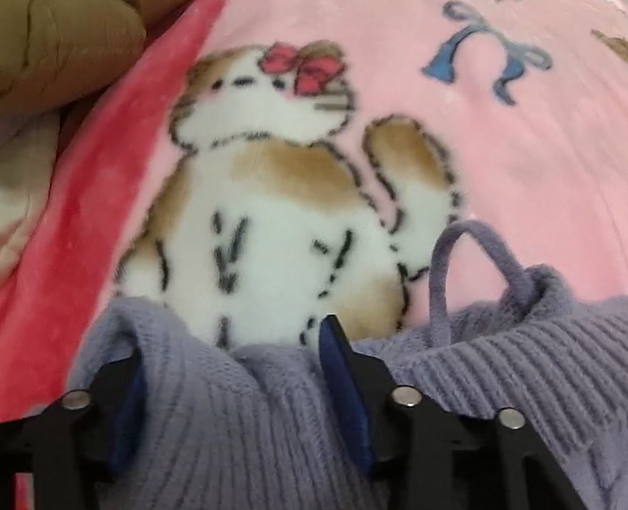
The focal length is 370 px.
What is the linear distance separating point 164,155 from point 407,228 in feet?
0.48

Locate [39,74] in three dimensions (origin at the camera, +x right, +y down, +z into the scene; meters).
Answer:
(-0.123, -0.084, 0.118)

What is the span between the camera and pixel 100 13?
157 mm

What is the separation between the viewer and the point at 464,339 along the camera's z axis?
133 millimetres

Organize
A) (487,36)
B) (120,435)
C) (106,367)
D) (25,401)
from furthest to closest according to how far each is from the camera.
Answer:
(487,36)
(25,401)
(106,367)
(120,435)

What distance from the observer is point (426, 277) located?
0.551 ft

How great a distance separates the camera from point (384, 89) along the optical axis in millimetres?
232

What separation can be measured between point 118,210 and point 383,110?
17.3 cm

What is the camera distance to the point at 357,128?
212 mm

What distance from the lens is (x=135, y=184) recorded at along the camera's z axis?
0.19 m

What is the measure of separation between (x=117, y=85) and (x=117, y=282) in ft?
0.53

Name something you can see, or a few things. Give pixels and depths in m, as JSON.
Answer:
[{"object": "pink blanket", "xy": [518, 151], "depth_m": 0.206}]

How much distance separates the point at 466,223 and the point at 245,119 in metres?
0.14

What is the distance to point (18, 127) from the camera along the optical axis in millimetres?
171

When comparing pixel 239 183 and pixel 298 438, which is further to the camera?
pixel 239 183

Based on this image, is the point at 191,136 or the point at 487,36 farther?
the point at 487,36

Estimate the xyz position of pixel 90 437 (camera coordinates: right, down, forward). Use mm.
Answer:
(-46, 41, 61)

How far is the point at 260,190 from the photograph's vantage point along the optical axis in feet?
0.58
